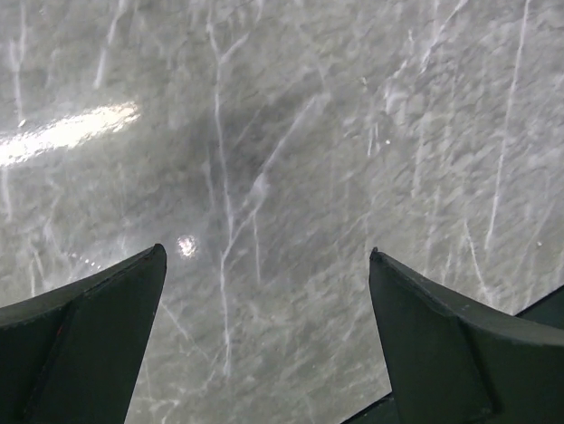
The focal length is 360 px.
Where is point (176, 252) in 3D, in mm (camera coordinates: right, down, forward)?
(-80, 31, 269)

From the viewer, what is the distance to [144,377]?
28.0 cm

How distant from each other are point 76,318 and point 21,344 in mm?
18

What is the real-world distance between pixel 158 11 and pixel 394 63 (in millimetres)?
189

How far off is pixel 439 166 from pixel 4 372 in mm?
346

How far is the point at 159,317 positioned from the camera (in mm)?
274

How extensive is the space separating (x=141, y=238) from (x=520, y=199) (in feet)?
1.262

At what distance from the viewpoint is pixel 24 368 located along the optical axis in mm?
68

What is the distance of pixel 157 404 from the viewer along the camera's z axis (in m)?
0.288

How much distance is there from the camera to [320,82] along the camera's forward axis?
0.281 meters

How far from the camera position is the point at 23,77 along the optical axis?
216 millimetres

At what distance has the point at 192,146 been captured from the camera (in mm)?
258

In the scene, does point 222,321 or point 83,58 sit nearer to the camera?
point 83,58

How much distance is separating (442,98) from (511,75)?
0.087 meters

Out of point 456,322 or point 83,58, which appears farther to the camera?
point 83,58

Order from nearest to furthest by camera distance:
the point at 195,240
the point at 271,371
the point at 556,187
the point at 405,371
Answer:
the point at 405,371
the point at 195,240
the point at 271,371
the point at 556,187

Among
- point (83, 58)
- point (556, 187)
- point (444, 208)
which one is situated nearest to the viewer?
point (83, 58)

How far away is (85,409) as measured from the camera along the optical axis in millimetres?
89

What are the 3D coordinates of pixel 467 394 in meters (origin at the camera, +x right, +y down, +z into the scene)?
(0.037, 0.037, 0.070)

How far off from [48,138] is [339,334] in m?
0.285

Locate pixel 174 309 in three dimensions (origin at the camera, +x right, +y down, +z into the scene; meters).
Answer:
(-0.085, 0.077, 0.277)

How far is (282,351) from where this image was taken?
0.318 meters

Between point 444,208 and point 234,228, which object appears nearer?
point 234,228
